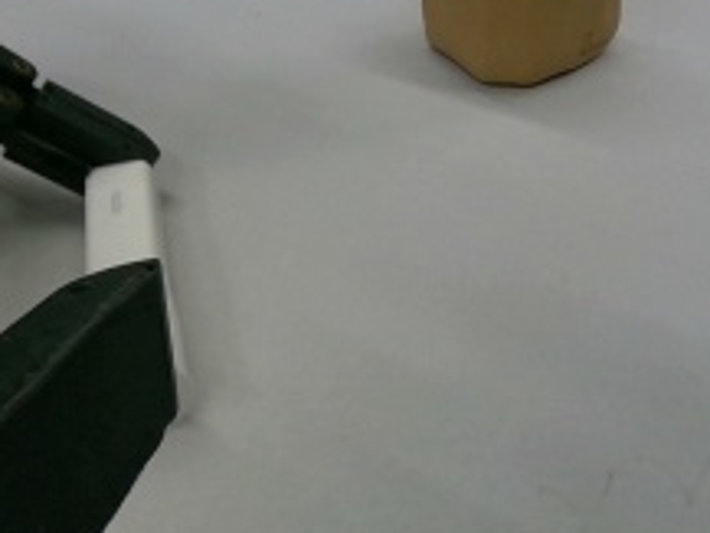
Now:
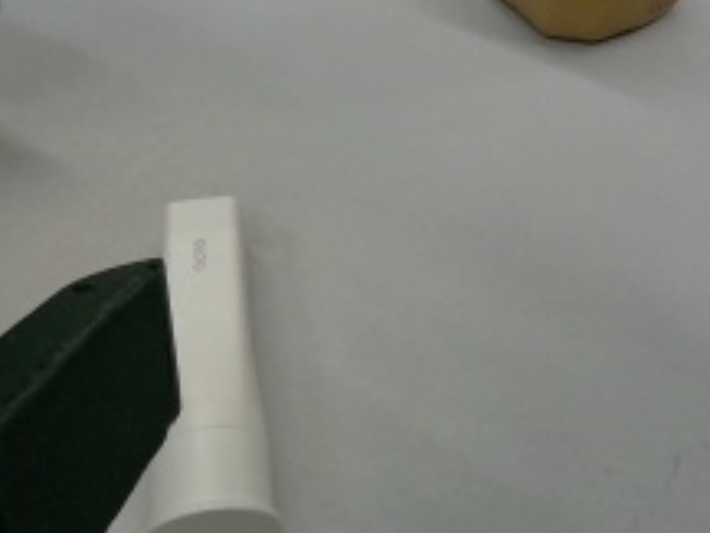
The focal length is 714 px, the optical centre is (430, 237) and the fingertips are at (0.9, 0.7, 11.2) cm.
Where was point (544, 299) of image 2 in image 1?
[480, 328]
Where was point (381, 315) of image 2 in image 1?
[317, 352]
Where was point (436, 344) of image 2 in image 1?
[372, 377]
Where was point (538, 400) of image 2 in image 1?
[472, 424]
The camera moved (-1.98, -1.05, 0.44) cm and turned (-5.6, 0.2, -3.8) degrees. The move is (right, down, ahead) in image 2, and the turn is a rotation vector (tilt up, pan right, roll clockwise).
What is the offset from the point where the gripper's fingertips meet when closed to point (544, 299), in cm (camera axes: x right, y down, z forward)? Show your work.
Match in image 1: (480, 328)
Lens distortion: small
With the camera's turn undone = (480, 328) rotated by (5.6, -0.2, 3.8) degrees = (473, 261)
Shift in x = 473 - 544 = -71 px
Pixels from centre = 473 - 430 = 43 px
Depth = (focal length * move right - pixels from centre * move ahead) / shift = (714 * (-1.98) - 43 * 0.44) / (-71) = (-1413.72 - 18.92) / (-71) = -1432.64 / (-71) = 20.2 cm
Right of the camera = (x - centre x) * depth / focal length = (544 - 430) * 20.2 / 714 = 3.2 cm
Down from the camera = (y - centre y) * depth / focal length = (299 - 237) * 20.2 / 714 = 1.8 cm
From the fingertips = (right, down, depth) - fingertips = (3.2, 1.8, 20.2) - (0.9, 0.7, 11.2) = (2.3, 1.1, 9.0) cm
Between the fingers? no
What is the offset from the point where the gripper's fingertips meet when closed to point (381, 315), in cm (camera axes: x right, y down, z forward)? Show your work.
Match in image 1: (317, 352)
Lens distortion: small
With the camera's turn undone = (317, 352) rotated by (5.6, -0.2, 3.8) degrees = (311, 274)
Shift in x = 311 - 381 = -70 px
Pixels from centre = 311 - 430 = -119 px
Depth = (focal length * move right - pixels from centre * move ahead) / shift = (714 * (-1.98) - (-119) * 0.44) / (-70) = (-1413.72 - (-52.36)) / (-70) = -1361.36 / (-70) = 19.4 cm
Right of the camera = (x - centre x) * depth / focal length = (381 - 430) * 19.4 / 714 = -1.3 cm
Down from the camera = (y - centre y) * depth / focal length = (315 - 237) * 19.4 / 714 = 2.1 cm
From the fingertips = (right, down, depth) - fingertips = (-1.3, 2.1, 19.4) - (0.9, 0.7, 11.2) = (-2.2, 1.4, 8.2) cm
Between the fingers? no
